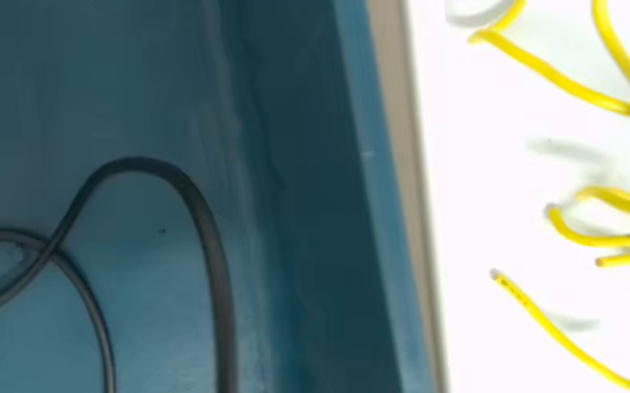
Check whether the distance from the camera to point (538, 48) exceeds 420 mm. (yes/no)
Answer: no
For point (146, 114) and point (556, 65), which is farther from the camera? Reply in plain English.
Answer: point (556, 65)
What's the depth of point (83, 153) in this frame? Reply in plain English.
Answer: It's roughly 137 mm from the lens.
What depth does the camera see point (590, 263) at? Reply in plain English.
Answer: Point (590, 263) sits about 180 mm away.
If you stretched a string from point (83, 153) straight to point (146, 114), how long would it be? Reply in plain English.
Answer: Best guess: 21 mm.
